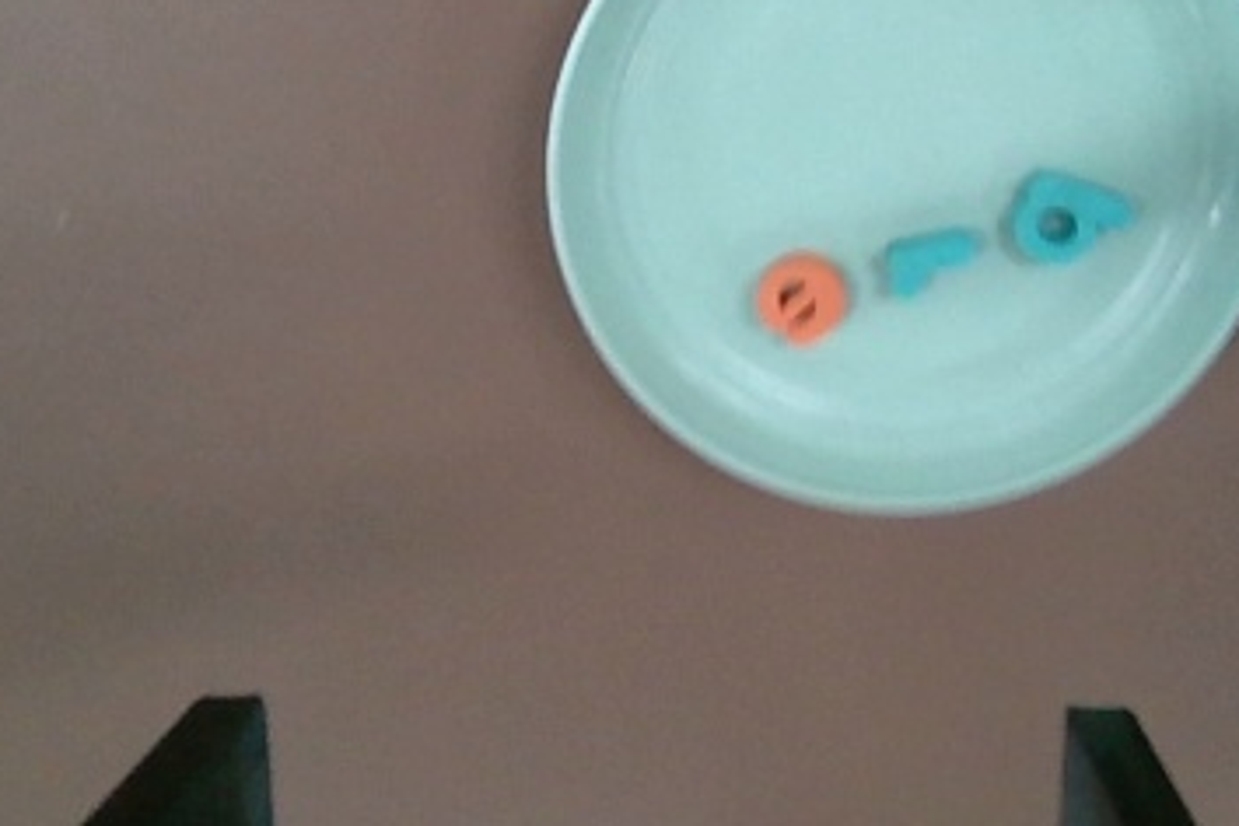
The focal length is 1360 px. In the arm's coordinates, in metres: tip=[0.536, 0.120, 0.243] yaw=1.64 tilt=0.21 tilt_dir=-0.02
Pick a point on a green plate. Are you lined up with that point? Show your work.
Green plate: pixel (918, 8)
Spot straight below the gripper: (737, 188)
Gap right in the picture ≈ 0.050 m
Gap up in the picture ≈ 0.051 m
Picture right, in the arm's axes = (cos(yaw), sin(yaw)) = (cos(1.64), sin(1.64)) = (-0.069, 0.998)
Picture up, in the arm's axes = (-sin(yaw), cos(yaw)) = (-0.998, -0.069)
Move = gap right · picture right + gap up · picture up = 0.050 · (-0.069, 0.998) + 0.051 · (-0.998, -0.069) = (-0.054, 0.046) m
New position = tip + move = (0.536, 0.120) + (-0.054, 0.046) = (0.482, 0.166) m
Length of the move = √((-0.054)² + 0.046²) = 0.071 m
Lined up (within 0.02 m)? 0.071 ≥ 0.02, so no
